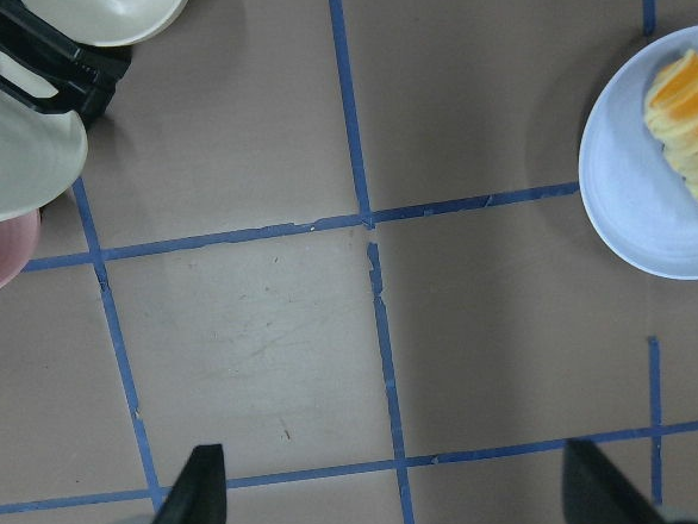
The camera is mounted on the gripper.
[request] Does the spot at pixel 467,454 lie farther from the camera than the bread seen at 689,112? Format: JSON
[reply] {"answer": true}
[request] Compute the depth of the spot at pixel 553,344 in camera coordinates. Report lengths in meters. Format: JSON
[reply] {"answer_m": 0.499}
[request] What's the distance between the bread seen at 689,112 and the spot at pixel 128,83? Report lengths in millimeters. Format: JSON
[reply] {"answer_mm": 437}
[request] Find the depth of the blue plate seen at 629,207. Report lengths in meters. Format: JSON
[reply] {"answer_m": 0.461}
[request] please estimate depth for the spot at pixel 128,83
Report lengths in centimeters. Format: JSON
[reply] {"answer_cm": 44.9}
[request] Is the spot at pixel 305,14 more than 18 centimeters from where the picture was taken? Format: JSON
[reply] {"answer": true}
